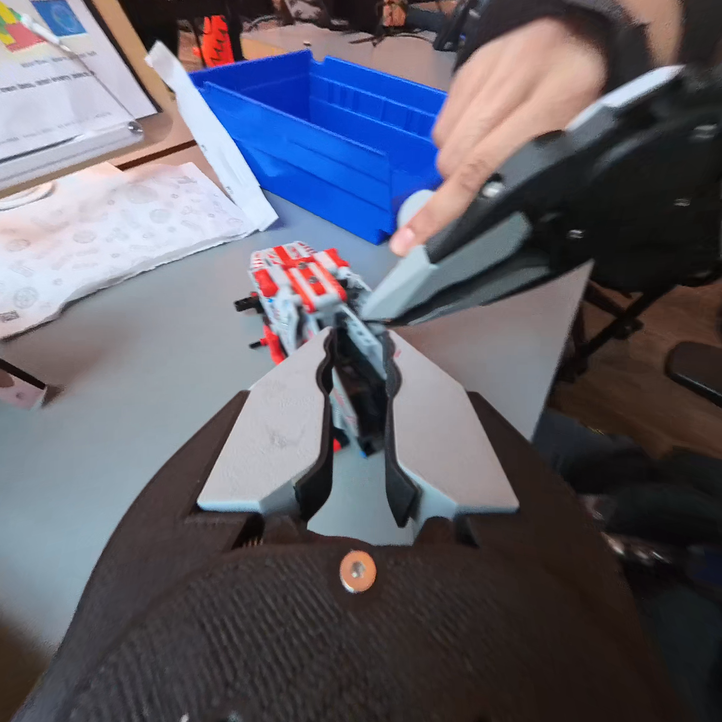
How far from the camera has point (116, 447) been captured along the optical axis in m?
0.21

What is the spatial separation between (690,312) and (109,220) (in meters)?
2.11

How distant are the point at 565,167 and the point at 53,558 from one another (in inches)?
12.22

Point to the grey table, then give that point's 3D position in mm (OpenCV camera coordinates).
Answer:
[137,390], at (-172, 23, 233)

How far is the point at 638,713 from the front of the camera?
3.7cm

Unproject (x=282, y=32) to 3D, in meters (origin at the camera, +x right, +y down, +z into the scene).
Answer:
(-0.163, -0.680, 0.627)

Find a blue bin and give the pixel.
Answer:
[324, 129]

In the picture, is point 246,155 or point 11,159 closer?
point 11,159

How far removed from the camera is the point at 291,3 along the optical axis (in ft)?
7.82

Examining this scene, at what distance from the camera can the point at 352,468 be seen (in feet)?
0.70

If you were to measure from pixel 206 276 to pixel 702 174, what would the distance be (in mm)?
346

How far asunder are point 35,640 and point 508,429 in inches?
9.80

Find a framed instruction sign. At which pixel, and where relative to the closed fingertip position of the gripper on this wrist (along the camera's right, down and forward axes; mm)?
[58, 78], offset (-279, -247, 128)

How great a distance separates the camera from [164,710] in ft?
0.12

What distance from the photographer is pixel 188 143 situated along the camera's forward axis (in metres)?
0.47

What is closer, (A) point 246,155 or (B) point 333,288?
(B) point 333,288

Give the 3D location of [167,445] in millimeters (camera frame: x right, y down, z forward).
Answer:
(-135, 59, 213)

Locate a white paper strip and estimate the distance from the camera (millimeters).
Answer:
(211, 137), 375 millimeters

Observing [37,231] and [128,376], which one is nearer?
[128,376]

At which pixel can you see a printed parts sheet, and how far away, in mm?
(105, 234), 307 mm

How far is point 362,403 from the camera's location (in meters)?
0.17

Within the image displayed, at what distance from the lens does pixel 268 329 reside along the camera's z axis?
0.23 meters
